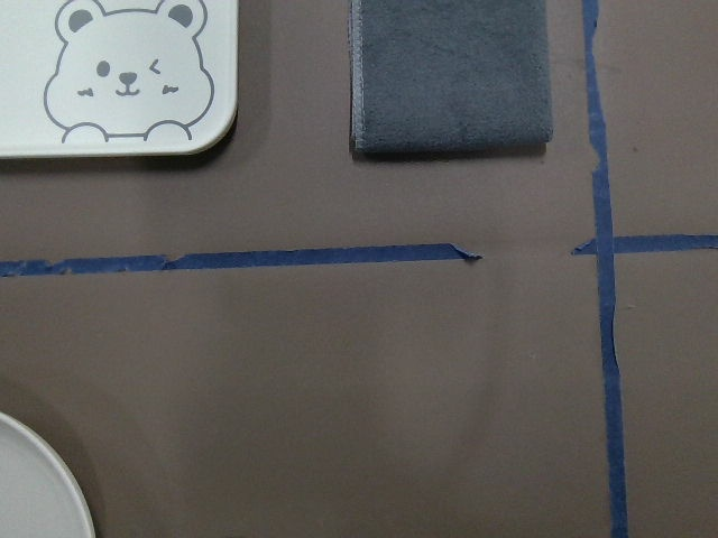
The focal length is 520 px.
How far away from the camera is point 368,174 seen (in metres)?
0.323

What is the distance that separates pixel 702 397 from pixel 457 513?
0.523ft

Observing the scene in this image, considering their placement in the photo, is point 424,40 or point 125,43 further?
point 125,43

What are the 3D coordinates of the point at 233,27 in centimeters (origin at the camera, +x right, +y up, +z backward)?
(-8.1, 15.3, -33.1)

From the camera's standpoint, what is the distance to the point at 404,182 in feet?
1.054

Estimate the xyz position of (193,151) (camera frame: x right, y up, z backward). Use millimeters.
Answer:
(-104, 72, -324)

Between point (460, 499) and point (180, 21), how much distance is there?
0.347 meters

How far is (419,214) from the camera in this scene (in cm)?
31.9

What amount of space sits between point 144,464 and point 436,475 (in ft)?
0.591

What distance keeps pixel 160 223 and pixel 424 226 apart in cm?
16.6

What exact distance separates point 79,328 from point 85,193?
3.42 inches

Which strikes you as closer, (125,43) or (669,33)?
(669,33)

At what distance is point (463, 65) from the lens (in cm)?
31.2

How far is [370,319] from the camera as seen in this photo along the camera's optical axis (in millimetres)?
318

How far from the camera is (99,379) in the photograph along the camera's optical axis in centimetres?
32.6

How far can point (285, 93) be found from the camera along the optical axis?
12.96 inches

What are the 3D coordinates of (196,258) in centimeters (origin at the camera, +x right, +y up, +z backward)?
(-10.3, 0.6, -32.7)

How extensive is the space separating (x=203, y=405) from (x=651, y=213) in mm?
296

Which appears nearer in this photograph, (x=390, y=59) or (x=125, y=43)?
(x=390, y=59)

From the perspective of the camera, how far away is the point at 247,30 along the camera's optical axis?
0.333 metres

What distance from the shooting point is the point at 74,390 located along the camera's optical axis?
1.071ft
